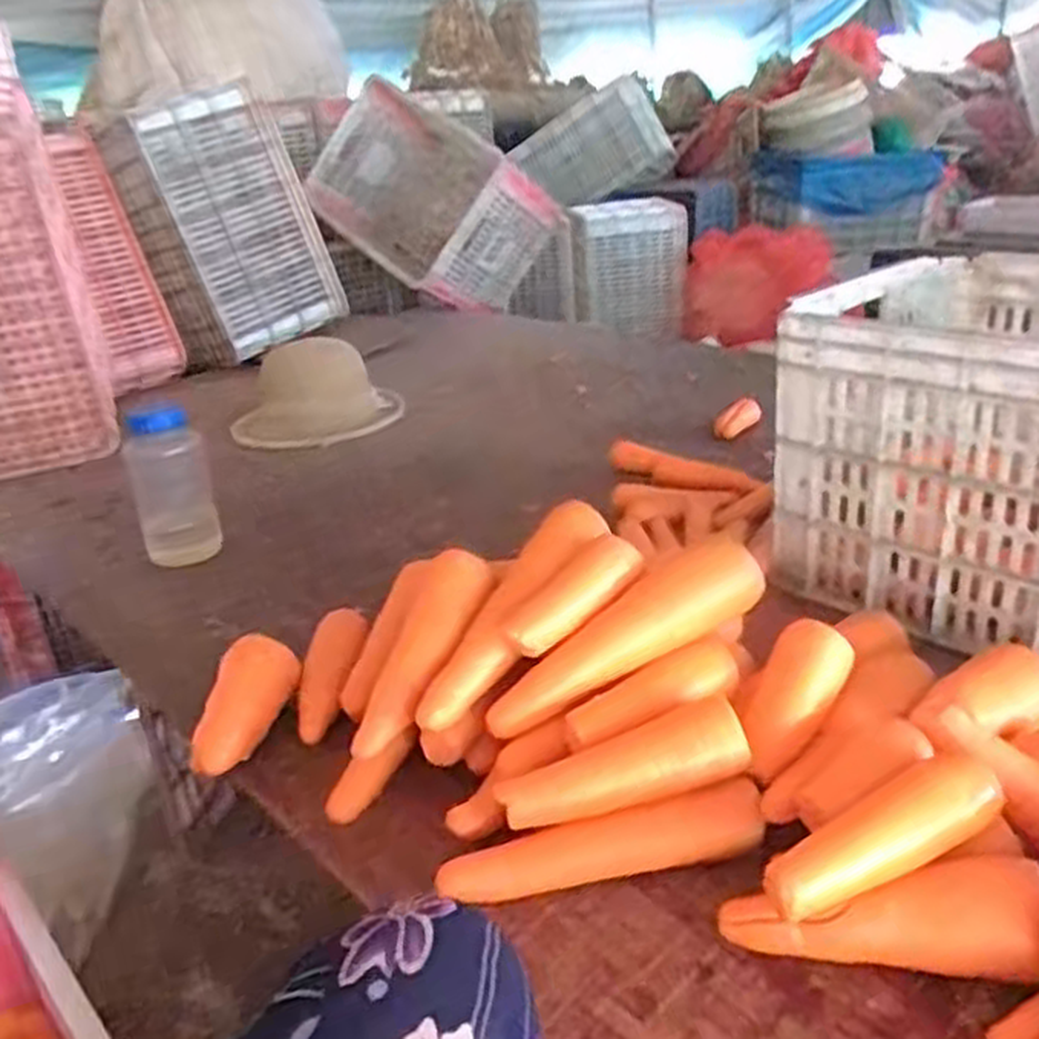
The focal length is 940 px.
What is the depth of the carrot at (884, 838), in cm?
51.2
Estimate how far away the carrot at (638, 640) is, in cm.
65.9
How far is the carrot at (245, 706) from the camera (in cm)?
72.1
